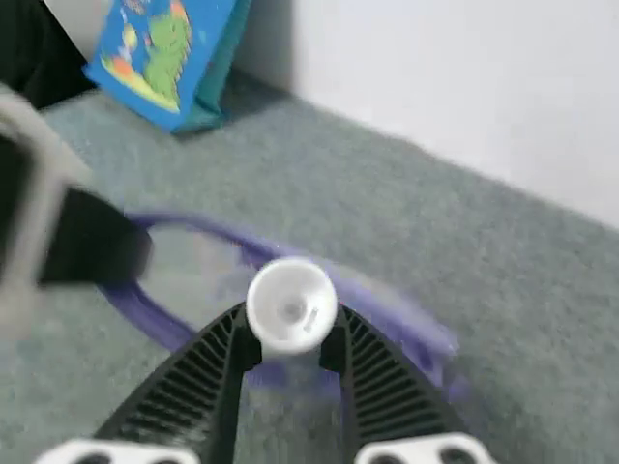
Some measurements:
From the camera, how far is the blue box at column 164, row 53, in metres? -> The blue box at column 164, row 53 sits about 0.489 m away.
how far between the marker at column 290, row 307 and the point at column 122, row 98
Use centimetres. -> I get 48.8 cm.
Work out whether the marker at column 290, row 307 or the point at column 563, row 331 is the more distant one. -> The point at column 563, row 331, by depth.
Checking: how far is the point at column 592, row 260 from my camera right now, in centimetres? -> Depth: 35.9 cm.
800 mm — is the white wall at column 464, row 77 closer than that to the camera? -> Yes.
